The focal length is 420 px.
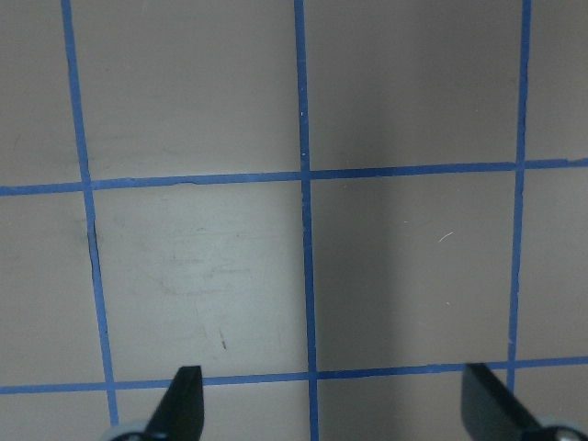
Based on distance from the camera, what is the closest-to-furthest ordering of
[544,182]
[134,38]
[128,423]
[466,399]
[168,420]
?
[168,420] → [466,399] → [134,38] → [544,182] → [128,423]

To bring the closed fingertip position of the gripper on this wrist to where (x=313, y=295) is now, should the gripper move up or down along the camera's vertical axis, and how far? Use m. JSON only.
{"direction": "down", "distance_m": 0.030}

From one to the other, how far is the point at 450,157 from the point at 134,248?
37.0cm

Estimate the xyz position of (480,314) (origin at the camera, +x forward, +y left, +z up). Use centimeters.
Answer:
(50.3, -21.6, -11.3)

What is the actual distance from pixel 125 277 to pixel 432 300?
35.7 centimetres

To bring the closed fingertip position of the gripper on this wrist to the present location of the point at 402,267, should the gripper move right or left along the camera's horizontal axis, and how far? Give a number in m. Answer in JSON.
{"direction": "right", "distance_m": 0.110}

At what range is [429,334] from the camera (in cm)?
50.6

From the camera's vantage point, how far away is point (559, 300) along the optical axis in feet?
1.65

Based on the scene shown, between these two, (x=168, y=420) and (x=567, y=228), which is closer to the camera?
(x=168, y=420)

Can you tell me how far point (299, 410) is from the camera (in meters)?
0.52

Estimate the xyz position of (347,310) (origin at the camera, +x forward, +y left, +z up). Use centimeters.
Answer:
(49.9, -5.8, -10.7)

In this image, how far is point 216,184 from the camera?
0.47 meters

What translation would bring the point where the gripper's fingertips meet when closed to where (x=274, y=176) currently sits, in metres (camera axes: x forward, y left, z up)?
(0.313, 0.038, 0.106)

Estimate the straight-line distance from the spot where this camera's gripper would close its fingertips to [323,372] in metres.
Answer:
0.37

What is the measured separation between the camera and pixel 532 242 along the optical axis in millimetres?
492

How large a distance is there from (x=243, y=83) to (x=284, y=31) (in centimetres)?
6.8

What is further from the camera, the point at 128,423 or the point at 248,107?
the point at 128,423

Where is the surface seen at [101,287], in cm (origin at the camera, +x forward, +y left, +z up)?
(48.8, 22.6, -7.7)

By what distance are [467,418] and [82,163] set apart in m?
0.46

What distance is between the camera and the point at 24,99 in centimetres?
45.3

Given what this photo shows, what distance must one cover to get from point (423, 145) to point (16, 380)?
0.55 m

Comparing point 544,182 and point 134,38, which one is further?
point 544,182

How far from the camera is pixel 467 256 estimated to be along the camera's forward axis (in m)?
0.49

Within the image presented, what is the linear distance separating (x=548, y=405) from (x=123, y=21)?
2.182ft

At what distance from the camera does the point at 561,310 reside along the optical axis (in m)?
0.51

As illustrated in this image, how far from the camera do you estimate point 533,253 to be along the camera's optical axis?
49.4 centimetres

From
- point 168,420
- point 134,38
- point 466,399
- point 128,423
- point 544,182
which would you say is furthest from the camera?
point 128,423
